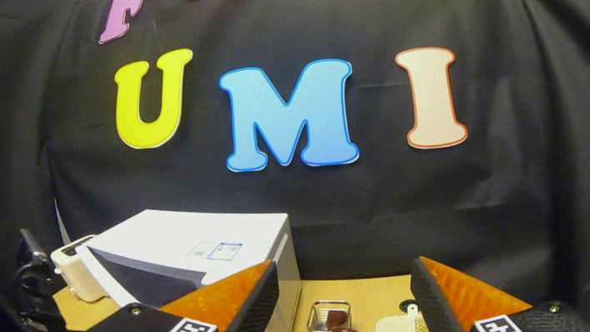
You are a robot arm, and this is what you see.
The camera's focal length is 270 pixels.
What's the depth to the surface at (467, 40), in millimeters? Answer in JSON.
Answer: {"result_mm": 555}
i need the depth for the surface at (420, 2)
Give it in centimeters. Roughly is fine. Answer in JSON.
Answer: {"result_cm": 57}
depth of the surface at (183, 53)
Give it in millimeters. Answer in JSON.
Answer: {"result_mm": 666}
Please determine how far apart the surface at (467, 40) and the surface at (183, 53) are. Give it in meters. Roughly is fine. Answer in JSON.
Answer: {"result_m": 0.82}
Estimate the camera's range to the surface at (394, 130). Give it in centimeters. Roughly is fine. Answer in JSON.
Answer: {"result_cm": 64}
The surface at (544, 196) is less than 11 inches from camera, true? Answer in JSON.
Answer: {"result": false}
